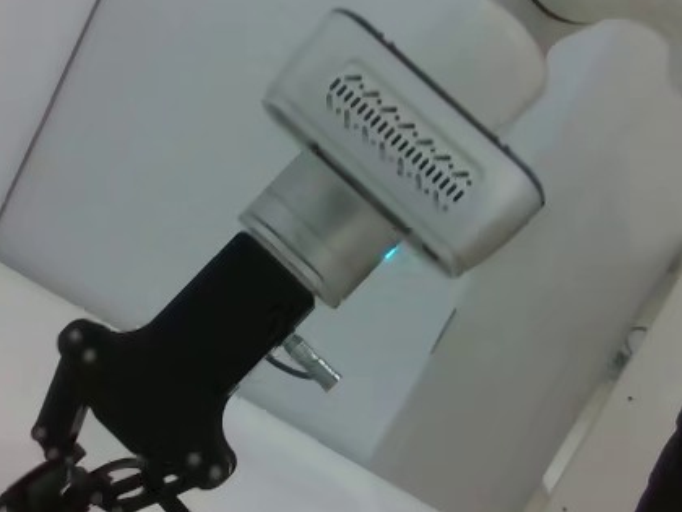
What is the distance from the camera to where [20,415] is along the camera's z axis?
586mm

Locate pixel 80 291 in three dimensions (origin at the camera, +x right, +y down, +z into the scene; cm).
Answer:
(-22.1, 3.0, 83.4)

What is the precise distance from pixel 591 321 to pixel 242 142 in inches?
47.55

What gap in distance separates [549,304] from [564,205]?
0.184 meters

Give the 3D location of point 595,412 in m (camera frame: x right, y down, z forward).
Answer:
(0.483, 0.298, 1.901)

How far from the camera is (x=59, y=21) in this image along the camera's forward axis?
2.530 feet

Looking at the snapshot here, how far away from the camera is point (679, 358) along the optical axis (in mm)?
1846

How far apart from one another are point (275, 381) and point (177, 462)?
0.407m

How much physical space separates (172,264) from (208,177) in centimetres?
7.9

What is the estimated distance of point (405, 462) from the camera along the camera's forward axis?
1.785 m

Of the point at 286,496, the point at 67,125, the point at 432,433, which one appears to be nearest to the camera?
the point at 286,496

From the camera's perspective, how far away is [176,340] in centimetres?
43.3

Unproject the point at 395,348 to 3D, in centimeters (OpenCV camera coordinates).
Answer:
(4.5, 7.7, 82.1)

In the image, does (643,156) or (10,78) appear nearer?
(10,78)

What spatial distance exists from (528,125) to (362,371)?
0.241 meters

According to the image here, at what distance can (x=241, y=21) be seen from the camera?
80.7cm

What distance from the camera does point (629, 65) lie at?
69.69 inches

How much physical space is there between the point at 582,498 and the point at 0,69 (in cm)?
145.1

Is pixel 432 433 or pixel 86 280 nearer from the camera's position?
pixel 86 280

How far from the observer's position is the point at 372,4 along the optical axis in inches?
31.47

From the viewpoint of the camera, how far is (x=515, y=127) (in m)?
0.805

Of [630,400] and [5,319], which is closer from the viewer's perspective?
[5,319]

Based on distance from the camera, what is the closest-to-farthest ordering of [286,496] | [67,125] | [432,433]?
[286,496] < [67,125] < [432,433]
